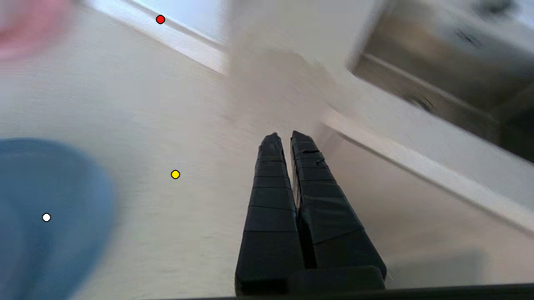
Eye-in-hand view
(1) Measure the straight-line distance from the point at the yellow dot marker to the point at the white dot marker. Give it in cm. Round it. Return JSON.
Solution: {"answer_cm": 14}
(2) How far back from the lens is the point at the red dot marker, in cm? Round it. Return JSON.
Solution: {"answer_cm": 42}
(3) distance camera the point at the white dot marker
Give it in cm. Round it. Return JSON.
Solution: {"answer_cm": 29}
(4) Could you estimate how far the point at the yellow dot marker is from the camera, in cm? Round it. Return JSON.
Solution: {"answer_cm": 34}
